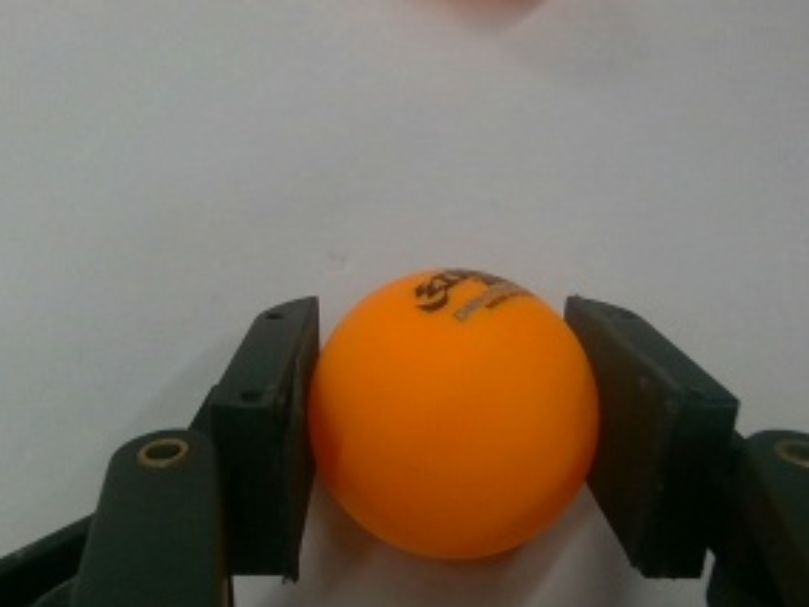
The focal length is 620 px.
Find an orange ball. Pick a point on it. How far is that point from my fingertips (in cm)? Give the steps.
Where the fingertips would meet: pixel (434, 353), depth ≈ 11.2 cm
Orange ball: pixel (451, 403), depth ≈ 6.3 cm
Forward = object depth - fingertip depth = 6.3 - 11.2 = -4.9 cm
Right of the fingertips ≈ -0.2 cm
Down from the fingertips ≈ 0.4 cm
Total distance = sqrt(forward^2 + right^2 + down^2) = sqrt((-4.9)^2 + (-0.2)^2 + 0.4^2) = 4.9 cm
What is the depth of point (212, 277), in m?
0.123
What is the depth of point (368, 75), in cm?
15.1
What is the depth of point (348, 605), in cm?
9.6
